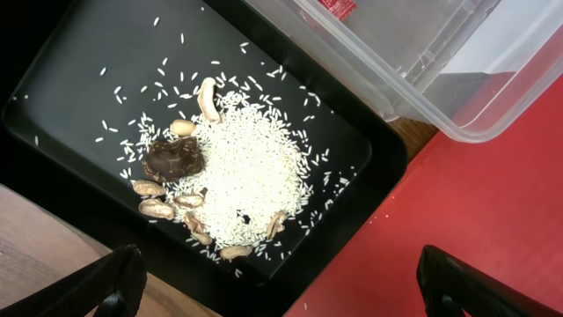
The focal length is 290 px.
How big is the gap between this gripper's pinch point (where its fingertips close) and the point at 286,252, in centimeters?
16.4

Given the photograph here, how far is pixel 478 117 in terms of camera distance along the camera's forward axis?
146 millimetres

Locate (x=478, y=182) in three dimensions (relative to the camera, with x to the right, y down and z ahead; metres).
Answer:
(0.178, 0.021, 0.255)

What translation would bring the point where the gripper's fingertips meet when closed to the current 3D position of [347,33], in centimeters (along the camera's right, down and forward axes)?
(2.9, -8.7, 2.6)

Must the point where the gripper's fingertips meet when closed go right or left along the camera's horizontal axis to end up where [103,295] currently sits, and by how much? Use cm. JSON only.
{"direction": "left", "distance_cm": 4.6}

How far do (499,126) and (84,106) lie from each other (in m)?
0.263

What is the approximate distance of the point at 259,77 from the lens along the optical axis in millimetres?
219

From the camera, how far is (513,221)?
266 millimetres

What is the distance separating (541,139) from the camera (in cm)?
25.1

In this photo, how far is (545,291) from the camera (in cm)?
28.6

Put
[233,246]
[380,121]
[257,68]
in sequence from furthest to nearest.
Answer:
[233,246]
[257,68]
[380,121]

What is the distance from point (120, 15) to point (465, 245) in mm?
348

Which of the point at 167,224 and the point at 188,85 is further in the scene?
the point at 167,224

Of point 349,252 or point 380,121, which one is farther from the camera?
point 349,252

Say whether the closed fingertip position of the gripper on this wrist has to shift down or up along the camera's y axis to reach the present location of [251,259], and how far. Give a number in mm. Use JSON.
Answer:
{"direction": "down", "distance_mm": 54}

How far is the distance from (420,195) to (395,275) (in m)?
0.081

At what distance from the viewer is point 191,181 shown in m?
0.229

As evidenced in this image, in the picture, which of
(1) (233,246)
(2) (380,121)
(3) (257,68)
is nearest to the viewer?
(2) (380,121)

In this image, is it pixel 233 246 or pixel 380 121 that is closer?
pixel 380 121

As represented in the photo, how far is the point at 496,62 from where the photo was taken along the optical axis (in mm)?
165

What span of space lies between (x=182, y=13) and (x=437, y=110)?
0.597 feet

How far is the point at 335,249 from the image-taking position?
21.6cm

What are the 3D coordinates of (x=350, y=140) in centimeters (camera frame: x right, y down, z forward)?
(5.7, -1.6, 23.6)

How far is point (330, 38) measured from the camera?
0.207 meters

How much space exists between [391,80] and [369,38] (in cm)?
11.1

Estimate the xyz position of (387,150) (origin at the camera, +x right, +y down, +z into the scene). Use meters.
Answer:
(0.082, -0.007, 0.220)

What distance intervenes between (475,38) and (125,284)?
0.811ft
